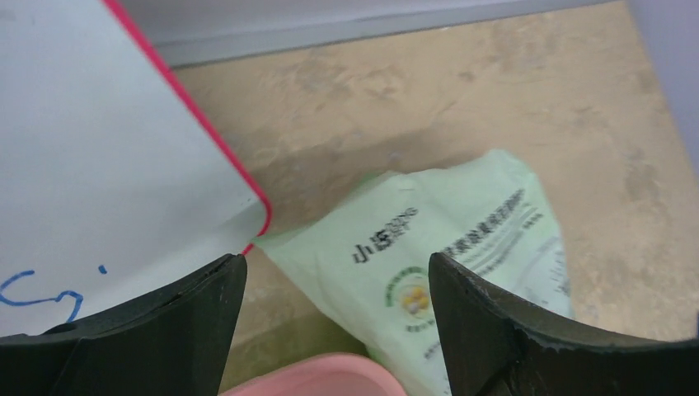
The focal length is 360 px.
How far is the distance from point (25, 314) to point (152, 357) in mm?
172

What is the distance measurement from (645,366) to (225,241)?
0.272m

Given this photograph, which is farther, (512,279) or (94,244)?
(512,279)

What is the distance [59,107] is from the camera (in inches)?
6.34

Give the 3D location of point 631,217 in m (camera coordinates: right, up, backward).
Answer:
(0.416, -0.024, -0.527)

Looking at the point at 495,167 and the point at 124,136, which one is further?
the point at 495,167

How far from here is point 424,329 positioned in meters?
0.258

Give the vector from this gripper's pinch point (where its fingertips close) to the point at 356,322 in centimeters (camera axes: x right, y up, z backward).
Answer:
(0.9, -5.9, -9.9)

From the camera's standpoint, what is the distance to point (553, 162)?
19.17 inches

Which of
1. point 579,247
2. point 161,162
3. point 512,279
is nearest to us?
point 161,162

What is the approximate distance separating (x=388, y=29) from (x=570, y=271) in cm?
39.1

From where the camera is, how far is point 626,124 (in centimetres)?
55.7

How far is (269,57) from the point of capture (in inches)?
14.50

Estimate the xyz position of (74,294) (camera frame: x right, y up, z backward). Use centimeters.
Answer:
(-16.3, -5.4, -20.4)

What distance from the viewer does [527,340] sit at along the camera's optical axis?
66 millimetres

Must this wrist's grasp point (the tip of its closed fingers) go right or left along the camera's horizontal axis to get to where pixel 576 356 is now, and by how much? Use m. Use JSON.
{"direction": "right", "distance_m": 0.040}

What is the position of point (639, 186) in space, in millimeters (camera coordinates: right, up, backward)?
(442, 24, -544)

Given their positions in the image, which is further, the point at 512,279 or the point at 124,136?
the point at 512,279

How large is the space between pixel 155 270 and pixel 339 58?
0.285 metres

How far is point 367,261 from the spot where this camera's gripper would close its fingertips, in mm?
103

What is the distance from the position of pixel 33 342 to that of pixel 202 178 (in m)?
0.198

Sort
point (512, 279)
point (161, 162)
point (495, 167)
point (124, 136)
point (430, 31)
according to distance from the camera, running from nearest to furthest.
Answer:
point (124, 136) → point (161, 162) → point (512, 279) → point (495, 167) → point (430, 31)

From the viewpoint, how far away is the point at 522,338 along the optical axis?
0.224ft

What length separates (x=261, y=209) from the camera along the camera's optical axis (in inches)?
11.62

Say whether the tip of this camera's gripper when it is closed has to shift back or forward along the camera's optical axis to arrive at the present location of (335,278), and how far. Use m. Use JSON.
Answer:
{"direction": "forward", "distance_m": 0.091}

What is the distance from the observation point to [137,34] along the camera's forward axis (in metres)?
0.172

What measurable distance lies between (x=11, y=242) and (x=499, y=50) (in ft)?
1.746
